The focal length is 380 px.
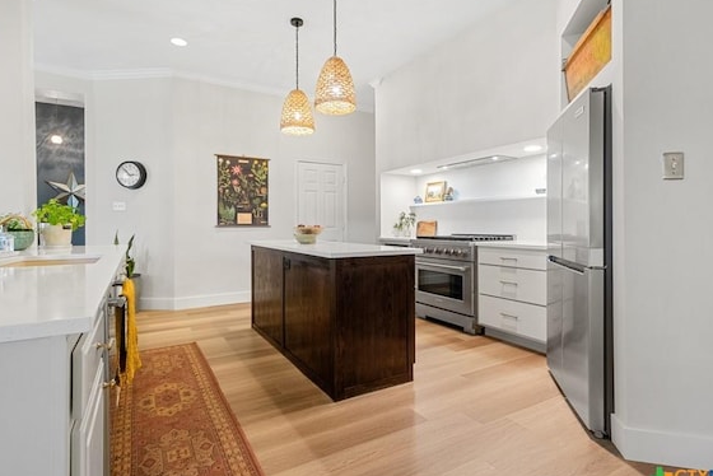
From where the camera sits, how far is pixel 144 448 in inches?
71.5

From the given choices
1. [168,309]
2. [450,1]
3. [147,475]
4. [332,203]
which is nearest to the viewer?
[147,475]

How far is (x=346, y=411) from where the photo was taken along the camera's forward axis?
2189mm

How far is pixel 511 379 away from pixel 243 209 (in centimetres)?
392

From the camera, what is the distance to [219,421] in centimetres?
207

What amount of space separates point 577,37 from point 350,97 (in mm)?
1646

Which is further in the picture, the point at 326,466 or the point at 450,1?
the point at 450,1

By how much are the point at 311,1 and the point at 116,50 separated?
93.8 inches

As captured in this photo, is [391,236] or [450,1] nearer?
[450,1]

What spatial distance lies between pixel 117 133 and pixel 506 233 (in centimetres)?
471

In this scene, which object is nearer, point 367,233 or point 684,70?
point 684,70

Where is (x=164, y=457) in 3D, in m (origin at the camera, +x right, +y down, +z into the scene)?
(-0.88, 1.00, 1.75)

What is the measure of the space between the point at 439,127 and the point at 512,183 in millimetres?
969

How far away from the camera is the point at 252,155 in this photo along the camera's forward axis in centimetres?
526

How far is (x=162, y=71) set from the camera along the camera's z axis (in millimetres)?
4628

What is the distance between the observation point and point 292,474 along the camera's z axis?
1.64m

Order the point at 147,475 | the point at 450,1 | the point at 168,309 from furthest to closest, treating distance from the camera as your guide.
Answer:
1. the point at 168,309
2. the point at 450,1
3. the point at 147,475

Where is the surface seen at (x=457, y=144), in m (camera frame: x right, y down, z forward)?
(1.04, -0.96, 3.92)

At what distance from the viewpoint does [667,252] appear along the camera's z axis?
68.0 inches

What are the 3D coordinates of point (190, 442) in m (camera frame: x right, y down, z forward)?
(-0.81, 1.00, 1.88)

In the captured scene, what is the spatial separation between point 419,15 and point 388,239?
2367 mm

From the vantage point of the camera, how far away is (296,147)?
5580 mm

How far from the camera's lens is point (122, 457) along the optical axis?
1743 millimetres
